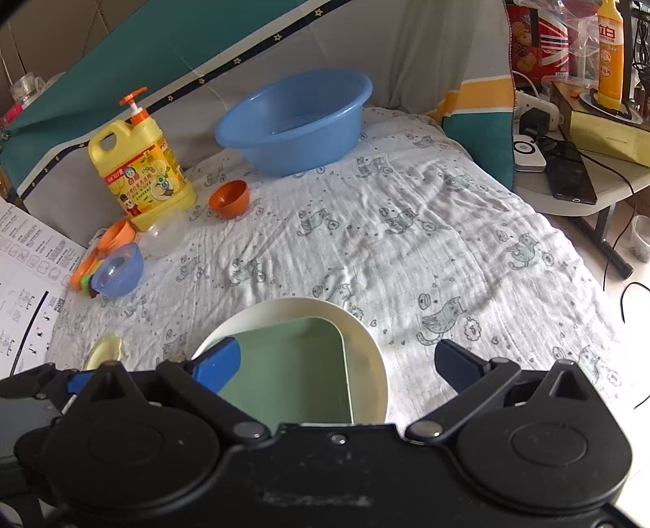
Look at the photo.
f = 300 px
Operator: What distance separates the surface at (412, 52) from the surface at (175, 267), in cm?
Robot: About 56.7 cm.
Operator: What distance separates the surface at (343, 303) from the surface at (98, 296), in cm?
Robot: About 46.5 cm.
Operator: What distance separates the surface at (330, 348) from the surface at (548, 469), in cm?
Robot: About 19.8 cm.
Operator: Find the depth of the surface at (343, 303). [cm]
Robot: About 26.9 cm.
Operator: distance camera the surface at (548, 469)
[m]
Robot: About 0.036 m.
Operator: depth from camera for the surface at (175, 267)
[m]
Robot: About 0.396 m.
